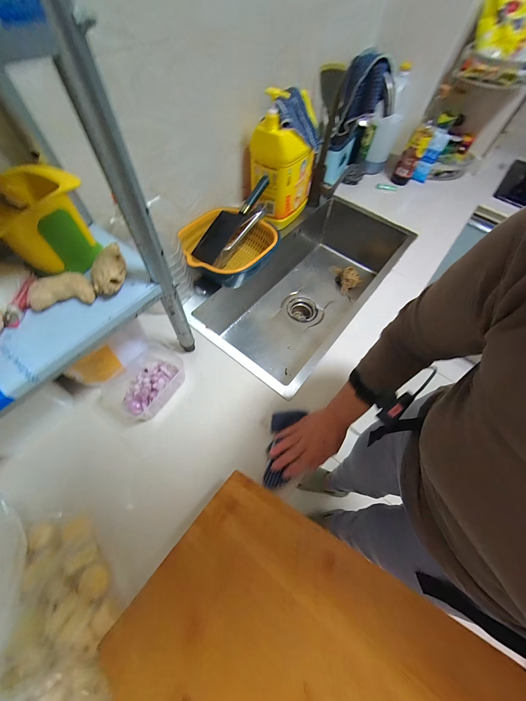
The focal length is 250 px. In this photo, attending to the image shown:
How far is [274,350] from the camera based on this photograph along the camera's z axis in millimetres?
825

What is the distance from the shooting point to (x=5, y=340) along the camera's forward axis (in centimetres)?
32.5

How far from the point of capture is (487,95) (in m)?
0.888

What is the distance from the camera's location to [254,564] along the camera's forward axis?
0.961 ft

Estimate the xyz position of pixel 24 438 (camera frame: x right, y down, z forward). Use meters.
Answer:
(-0.443, 0.163, 0.462)

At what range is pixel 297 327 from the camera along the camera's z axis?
877 millimetres

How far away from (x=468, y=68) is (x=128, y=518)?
1489mm

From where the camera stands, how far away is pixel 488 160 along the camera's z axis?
3.649 feet

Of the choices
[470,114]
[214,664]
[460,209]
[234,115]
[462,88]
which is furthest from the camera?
[460,209]

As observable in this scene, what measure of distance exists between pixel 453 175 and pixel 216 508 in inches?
60.90

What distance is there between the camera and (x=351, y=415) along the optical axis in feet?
1.497

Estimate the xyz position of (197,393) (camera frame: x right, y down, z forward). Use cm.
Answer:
(-13.8, 9.2, 52.7)

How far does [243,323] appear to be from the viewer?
861 millimetres

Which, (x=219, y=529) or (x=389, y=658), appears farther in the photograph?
(x=219, y=529)

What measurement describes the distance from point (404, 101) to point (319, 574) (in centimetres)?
131.7

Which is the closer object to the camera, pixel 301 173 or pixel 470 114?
pixel 301 173

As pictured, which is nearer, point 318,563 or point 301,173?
point 318,563

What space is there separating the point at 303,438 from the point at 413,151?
3.618 ft

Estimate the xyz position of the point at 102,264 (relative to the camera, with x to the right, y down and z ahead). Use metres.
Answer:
(-0.222, -0.119, 0.345)

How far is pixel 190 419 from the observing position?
50.3cm

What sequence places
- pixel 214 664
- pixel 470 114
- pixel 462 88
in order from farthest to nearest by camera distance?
pixel 470 114, pixel 462 88, pixel 214 664

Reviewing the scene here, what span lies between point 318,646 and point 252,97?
100.0 cm

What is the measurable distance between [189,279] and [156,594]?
590mm
